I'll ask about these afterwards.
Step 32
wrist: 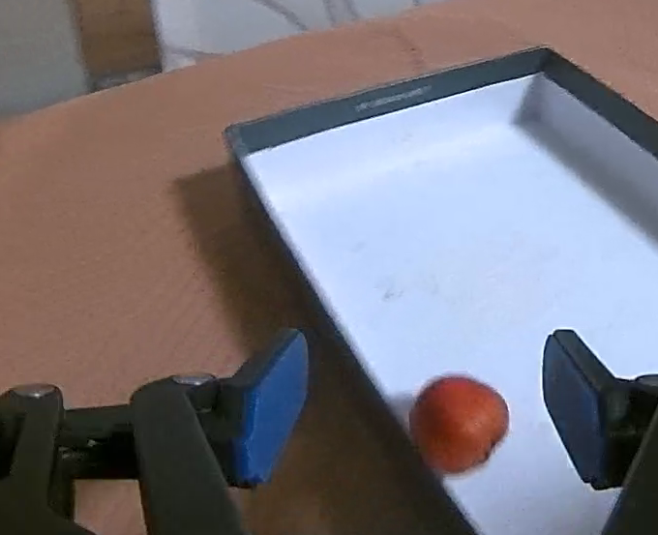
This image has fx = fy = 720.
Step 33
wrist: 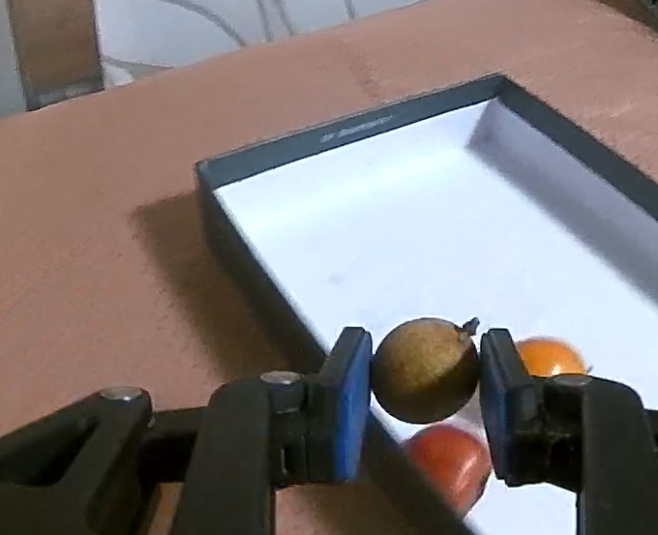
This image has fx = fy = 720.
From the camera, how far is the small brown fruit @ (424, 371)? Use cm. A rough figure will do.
about 15 cm
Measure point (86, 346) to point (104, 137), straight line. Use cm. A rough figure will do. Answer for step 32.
about 16 cm
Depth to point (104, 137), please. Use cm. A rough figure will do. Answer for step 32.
about 39 cm
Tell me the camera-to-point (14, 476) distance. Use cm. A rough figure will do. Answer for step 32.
about 8 cm
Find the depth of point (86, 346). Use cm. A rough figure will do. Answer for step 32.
about 28 cm
